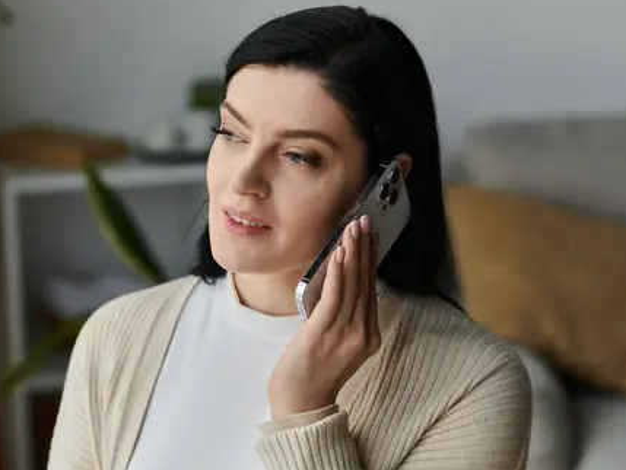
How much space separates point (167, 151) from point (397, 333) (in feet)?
4.93

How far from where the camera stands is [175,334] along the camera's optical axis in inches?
48.0

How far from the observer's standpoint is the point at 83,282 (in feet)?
9.06

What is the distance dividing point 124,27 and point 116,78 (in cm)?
10

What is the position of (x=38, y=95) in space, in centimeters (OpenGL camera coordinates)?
(-53, 27, -277)

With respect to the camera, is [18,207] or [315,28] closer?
[315,28]

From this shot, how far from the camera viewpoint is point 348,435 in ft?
3.61

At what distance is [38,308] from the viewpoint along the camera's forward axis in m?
2.80

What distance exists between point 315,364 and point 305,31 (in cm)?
26

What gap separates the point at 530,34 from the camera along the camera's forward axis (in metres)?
2.97

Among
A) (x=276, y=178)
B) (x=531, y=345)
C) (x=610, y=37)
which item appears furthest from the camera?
(x=610, y=37)

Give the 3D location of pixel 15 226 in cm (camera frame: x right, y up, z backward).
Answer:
(-54, 1, -257)

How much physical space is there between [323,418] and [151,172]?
1.56 metres

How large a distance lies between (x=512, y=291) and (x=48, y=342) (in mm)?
797

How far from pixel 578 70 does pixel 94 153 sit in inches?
41.2

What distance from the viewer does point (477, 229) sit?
253 cm

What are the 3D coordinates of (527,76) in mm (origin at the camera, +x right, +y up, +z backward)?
(448, 331, -2991)

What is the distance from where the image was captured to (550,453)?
2252mm

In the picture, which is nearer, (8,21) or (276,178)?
(276,178)

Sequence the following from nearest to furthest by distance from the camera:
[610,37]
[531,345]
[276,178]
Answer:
[276,178]
[531,345]
[610,37]

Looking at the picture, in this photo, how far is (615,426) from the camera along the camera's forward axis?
7.78 feet

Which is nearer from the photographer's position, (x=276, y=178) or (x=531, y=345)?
(x=276, y=178)

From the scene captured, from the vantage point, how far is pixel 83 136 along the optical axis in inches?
106
